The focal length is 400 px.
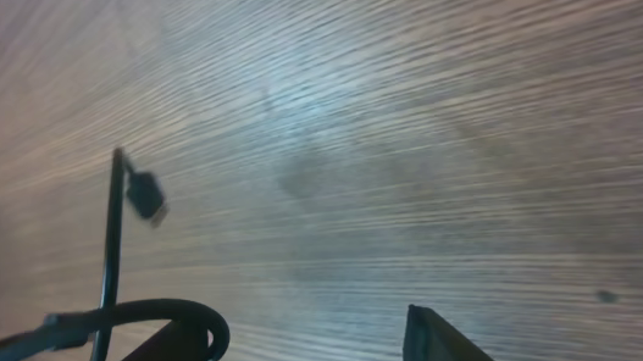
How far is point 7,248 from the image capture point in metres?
0.467

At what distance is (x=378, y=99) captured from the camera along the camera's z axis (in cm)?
17.2

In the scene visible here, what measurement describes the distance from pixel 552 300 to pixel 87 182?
0.336 metres

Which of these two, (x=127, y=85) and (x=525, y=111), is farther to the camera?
(x=127, y=85)

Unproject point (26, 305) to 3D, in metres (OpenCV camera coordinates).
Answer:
(-0.365, 0.155, 0.477)

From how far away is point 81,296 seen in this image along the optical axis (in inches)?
15.06

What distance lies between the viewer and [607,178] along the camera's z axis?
0.442ft

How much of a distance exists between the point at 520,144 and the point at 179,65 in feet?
0.621

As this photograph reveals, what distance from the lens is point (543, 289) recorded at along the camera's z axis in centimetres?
15.3

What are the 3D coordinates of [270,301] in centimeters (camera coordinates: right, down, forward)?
(-3.1, 7.3, 23.7)

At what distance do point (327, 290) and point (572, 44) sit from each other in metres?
0.153

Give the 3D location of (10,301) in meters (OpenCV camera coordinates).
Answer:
(-0.408, 0.159, 0.505)

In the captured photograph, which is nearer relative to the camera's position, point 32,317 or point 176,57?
point 176,57

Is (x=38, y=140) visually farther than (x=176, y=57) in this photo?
Yes

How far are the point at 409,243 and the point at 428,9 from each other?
0.322 feet

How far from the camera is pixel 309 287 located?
0.217 metres

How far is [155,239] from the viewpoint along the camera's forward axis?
288 mm

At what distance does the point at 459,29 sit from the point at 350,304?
0.138 metres

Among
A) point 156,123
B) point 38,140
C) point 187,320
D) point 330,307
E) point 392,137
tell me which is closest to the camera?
point 187,320

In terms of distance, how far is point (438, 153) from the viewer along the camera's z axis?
0.163m

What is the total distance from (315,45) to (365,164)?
5.9cm

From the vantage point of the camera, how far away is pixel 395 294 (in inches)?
7.43

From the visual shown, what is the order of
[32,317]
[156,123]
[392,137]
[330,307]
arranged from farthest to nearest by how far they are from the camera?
[32,317] → [156,123] → [330,307] → [392,137]
